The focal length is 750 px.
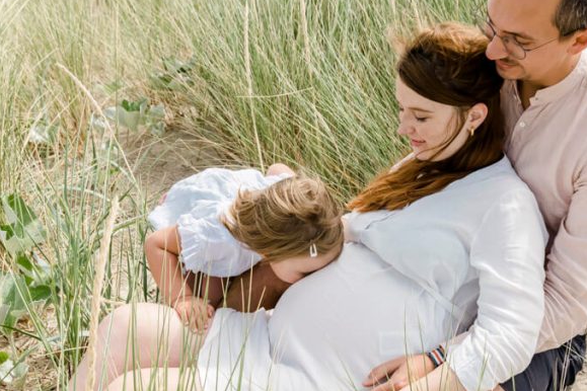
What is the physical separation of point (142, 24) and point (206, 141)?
134 centimetres

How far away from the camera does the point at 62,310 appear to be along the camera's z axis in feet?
5.06

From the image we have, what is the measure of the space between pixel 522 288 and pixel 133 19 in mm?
3284

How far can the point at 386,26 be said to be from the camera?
2620 millimetres

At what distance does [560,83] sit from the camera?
1.57 metres

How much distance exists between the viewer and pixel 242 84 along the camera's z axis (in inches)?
116

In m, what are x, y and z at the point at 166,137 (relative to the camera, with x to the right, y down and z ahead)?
(-0.56, -0.26, 3.39)

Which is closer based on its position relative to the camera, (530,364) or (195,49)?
(530,364)

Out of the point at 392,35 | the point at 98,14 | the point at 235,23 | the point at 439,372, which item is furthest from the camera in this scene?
the point at 98,14

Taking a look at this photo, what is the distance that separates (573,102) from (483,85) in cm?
20

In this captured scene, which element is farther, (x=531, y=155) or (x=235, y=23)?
(x=235, y=23)

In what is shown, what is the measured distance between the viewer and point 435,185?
165cm

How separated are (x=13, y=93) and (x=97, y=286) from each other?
2.05 meters

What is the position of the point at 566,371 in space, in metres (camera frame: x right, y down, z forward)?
(0.62, 0.40, 1.64)

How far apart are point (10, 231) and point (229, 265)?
2.14 ft

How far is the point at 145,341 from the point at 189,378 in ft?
1.14

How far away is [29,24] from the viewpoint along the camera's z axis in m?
3.91

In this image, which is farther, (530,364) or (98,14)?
(98,14)

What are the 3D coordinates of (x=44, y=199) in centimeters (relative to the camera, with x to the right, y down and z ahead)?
(-62, 1, 193)

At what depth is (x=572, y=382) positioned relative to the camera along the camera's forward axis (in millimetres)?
1747

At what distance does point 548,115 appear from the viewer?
160cm

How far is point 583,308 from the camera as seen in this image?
1.55 meters

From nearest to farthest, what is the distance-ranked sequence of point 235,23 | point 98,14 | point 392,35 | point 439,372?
point 439,372
point 392,35
point 235,23
point 98,14
